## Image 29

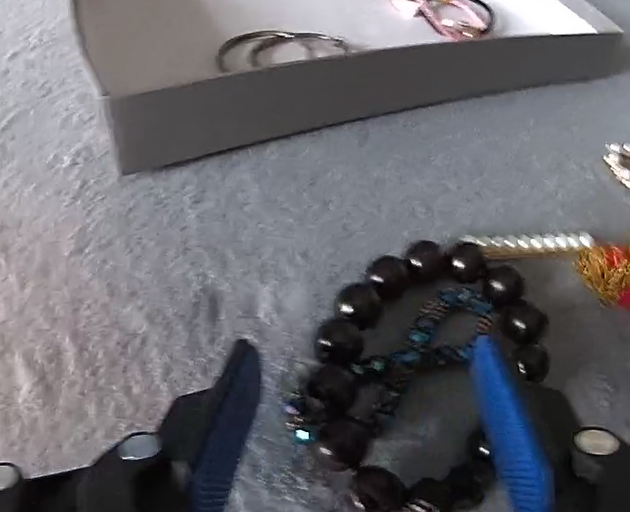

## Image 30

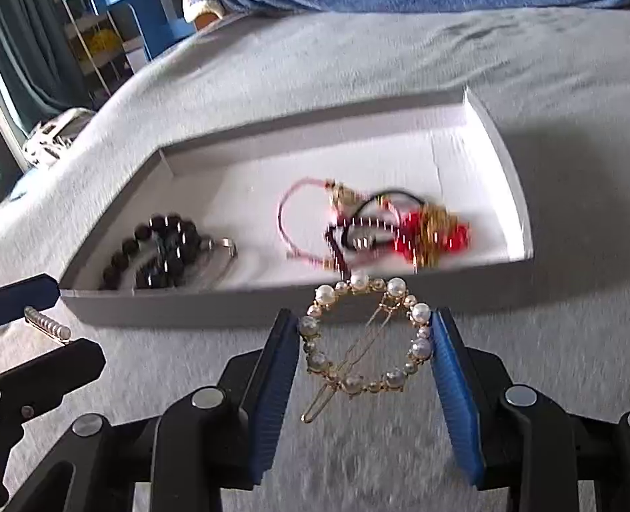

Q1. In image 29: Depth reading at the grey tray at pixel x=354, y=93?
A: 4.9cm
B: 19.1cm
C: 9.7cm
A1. B: 19.1cm

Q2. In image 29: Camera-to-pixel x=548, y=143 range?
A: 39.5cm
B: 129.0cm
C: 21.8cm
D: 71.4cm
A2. C: 21.8cm

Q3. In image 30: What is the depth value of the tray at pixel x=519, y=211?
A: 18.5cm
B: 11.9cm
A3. A: 18.5cm

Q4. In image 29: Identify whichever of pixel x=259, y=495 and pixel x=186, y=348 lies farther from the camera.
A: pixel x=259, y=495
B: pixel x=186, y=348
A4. B: pixel x=186, y=348

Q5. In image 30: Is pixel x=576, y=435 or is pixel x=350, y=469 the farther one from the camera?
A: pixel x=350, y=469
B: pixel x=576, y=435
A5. A: pixel x=350, y=469

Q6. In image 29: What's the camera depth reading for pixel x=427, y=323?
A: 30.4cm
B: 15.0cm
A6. B: 15.0cm

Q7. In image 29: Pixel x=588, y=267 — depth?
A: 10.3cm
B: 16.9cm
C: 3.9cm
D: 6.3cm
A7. B: 16.9cm

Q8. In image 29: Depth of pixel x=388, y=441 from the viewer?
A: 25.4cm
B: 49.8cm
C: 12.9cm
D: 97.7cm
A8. C: 12.9cm

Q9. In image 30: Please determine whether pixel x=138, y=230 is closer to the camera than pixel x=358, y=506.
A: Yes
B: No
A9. B: No

